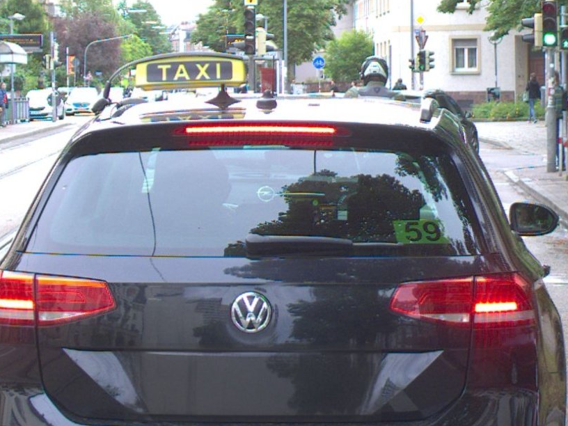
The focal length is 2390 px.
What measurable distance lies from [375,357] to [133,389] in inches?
26.0

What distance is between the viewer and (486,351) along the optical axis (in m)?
6.41

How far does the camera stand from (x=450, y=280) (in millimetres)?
6357

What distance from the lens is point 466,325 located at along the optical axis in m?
6.44

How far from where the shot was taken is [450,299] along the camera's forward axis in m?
6.38

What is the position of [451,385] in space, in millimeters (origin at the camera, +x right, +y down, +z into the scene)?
(447, 459, 6389)

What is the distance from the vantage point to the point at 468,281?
252 inches

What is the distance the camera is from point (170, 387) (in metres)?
6.36

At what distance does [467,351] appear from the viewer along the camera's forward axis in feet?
20.8

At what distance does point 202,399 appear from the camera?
641cm

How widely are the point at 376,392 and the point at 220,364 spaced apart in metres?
0.42

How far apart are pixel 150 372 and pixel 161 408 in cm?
18

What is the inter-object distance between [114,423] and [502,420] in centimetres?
104

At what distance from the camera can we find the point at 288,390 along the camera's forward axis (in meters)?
6.37

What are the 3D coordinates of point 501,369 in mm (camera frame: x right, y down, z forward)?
(587, 417, 6448)

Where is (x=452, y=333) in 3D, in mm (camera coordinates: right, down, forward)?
(445, 318, 6339)
